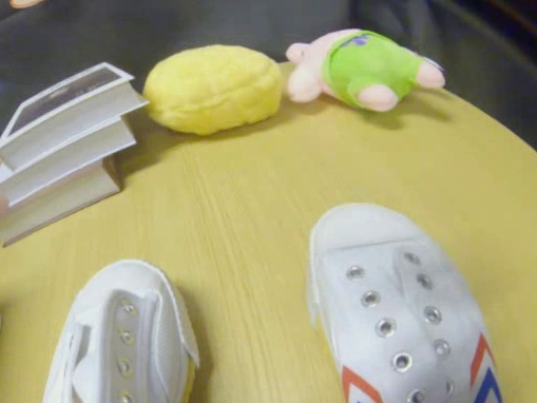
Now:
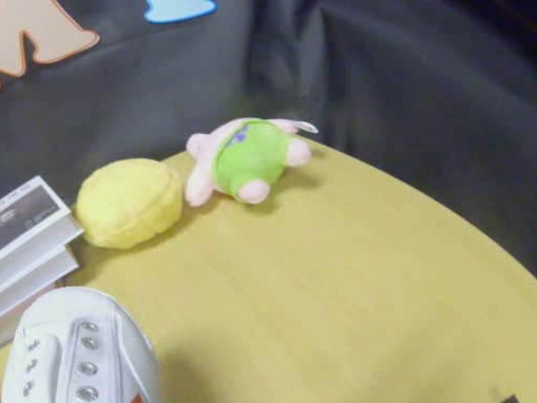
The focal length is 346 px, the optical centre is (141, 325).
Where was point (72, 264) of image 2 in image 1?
[128, 140]
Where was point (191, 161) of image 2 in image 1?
[293, 64]
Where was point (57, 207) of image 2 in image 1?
[118, 76]
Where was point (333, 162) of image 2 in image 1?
[461, 108]
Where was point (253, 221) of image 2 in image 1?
[371, 134]
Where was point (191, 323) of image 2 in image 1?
[280, 231]
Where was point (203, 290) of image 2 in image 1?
[301, 193]
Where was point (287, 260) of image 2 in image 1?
[415, 180]
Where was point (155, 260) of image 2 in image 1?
[239, 151]
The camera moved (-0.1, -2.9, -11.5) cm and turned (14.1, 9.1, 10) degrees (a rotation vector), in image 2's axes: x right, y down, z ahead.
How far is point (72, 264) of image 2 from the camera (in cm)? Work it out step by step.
Same point in image 1: (128, 140)
Lens distortion: too large to triangulate
Depth by eye ≈ 46.2 cm
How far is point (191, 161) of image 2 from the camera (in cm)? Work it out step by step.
Same point in image 1: (293, 64)
Lens distortion: too large to triangulate
Depth by eye ≈ 64.2 cm
